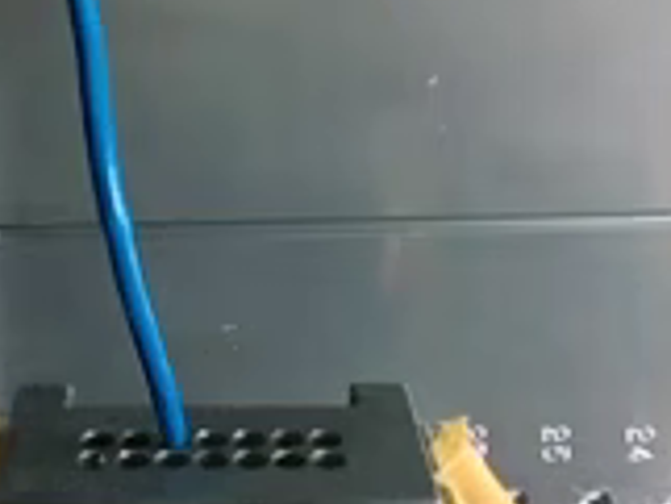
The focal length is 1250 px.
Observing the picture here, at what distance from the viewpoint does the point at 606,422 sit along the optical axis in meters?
0.32

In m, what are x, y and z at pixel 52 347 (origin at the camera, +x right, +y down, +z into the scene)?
(-0.073, 0.025, 0.316)

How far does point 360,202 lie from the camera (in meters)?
0.31

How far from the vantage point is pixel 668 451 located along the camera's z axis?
1.045 feet

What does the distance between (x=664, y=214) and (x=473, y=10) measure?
67mm

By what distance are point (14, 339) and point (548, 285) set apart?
13.5 cm

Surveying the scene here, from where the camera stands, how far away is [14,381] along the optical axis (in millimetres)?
317

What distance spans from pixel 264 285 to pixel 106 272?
4.0cm

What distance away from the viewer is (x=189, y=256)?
31.3 centimetres

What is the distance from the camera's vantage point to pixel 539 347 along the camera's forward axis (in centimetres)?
31.6

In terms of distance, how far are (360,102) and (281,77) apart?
2.0cm

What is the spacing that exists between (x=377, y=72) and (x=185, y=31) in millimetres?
48

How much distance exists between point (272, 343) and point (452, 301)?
0.04m

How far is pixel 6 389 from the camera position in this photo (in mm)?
316

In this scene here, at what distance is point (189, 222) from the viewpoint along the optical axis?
1.025 ft

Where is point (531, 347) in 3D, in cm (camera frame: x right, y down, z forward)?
(4.8, 2.4, 31.6)

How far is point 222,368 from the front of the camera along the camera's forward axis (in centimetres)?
31.7

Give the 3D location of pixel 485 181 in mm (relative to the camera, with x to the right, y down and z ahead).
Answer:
(36, -17, 311)
